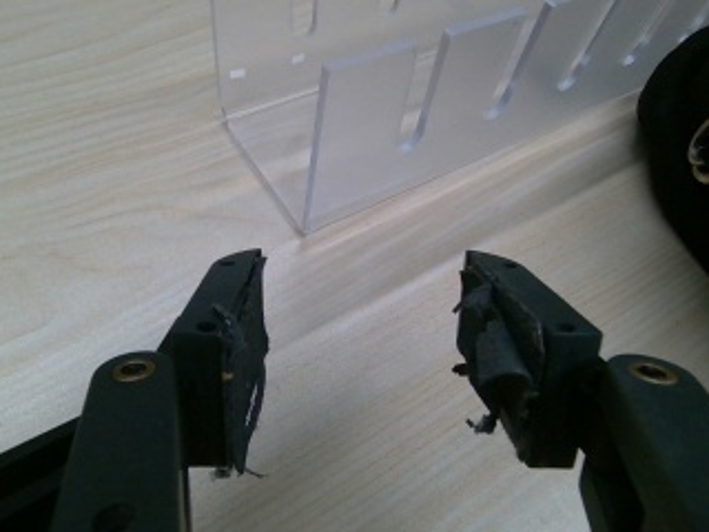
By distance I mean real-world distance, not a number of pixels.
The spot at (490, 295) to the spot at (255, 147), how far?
Best guess: 12.0 centimetres.

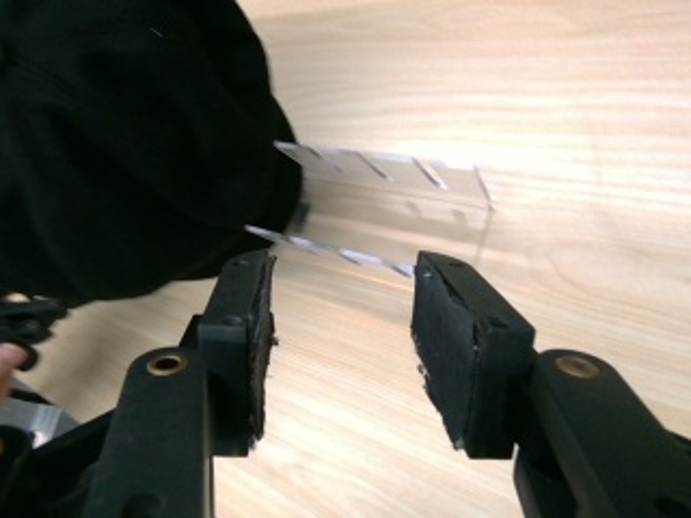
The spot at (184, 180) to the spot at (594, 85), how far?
Best guess: 26.7 centimetres.

